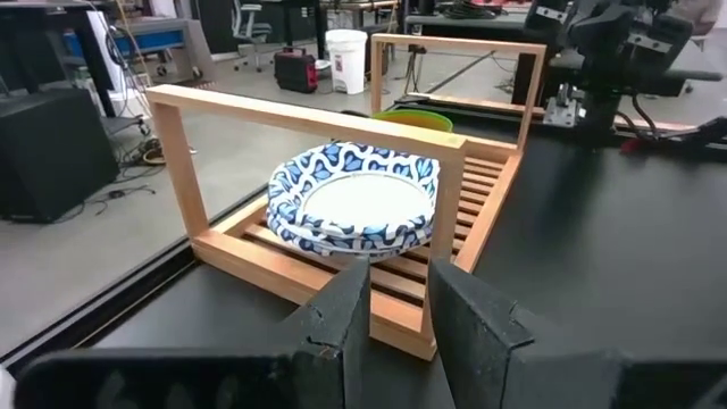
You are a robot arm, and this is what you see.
1. Is the surface at (476, 309) in front of the surface at (698, 294), as seen from the camera?
(A) Yes
(B) No
(A)
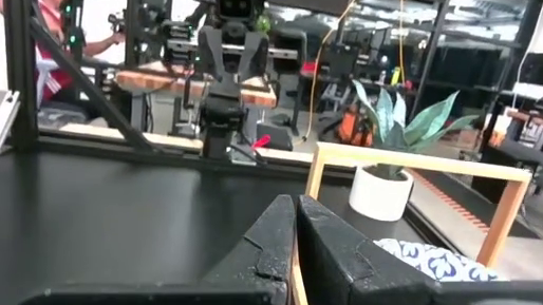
2. Is the surface at (449, 199) in front of the surface at (92, 191), as seen from the camera?
(A) Yes
(B) No
(B)
